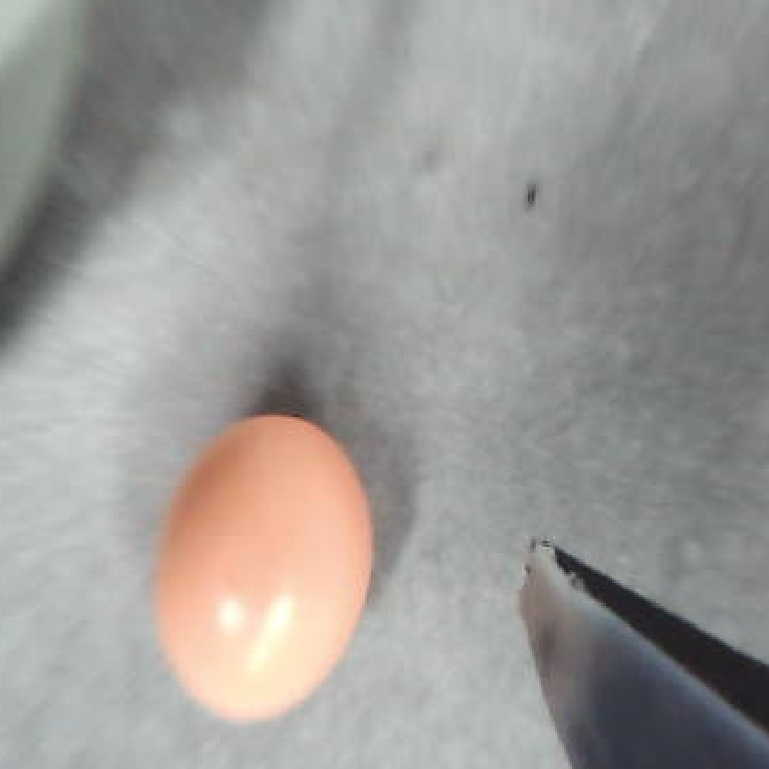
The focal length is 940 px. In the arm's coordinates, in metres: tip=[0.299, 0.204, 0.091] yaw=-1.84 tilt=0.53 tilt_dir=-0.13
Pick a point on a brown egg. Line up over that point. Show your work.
Brown egg: pixel (267, 541)
Going straight down, the gripper lands at: (266, 556)
Error right in the image ≈ -0.001 m
Error up in the image ≈ 0.003 m
Image right, in the arm's axes = (cos(yaw), sin(yaw)) = (cos(-1.84), sin(-1.84)) = (-0.266, -0.964)
Image up, in the arm's axes = (-sin(yaw), cos(yaw)) = (0.964, -0.266)
Move = error right · image right + error up · image up = -0.001 · (-0.266, -0.964) + 0.003 · (0.964, -0.266) = (0.003, 0.000) m
Goal = tip + move = (0.299, 0.204) + (0.003, 0.000) = (0.302, 0.204) m
Distance to move = √(0.003² + 0.000²) = 0.003 m
Lined up already (within 0.02 m)? 0.003 < 0.02, so yes
